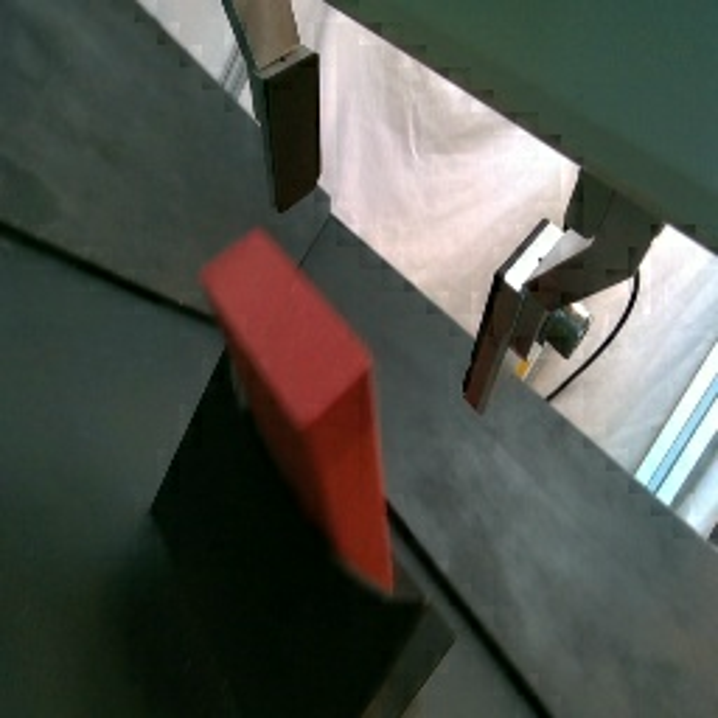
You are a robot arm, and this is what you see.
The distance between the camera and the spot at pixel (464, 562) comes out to 361 millimeters.
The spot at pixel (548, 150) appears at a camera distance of 618 millimeters.
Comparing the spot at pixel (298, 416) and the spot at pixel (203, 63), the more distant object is the spot at pixel (203, 63).
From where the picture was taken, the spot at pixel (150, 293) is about 391 millimeters away.
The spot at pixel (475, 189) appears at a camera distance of 663 millimeters.
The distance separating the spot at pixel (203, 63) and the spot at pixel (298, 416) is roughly 1053 millimeters.
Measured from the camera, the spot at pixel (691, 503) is 440 millimeters away.
